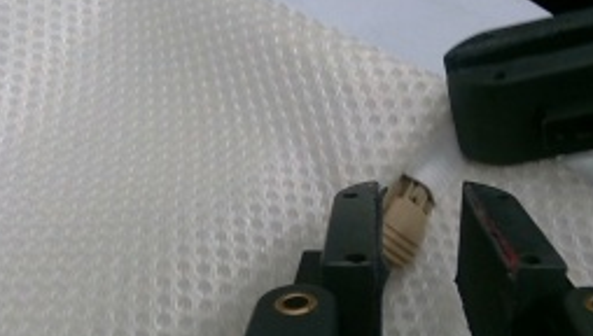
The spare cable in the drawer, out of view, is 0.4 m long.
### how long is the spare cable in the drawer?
0.4 m

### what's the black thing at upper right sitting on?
It's on the white mesh fabric.

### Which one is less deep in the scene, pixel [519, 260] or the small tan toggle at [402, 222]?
pixel [519, 260]

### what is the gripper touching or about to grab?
small tan ribbed piece

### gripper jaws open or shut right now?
open

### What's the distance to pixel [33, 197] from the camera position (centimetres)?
14.8 cm

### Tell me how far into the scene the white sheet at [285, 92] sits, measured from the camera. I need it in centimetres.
15.6 cm

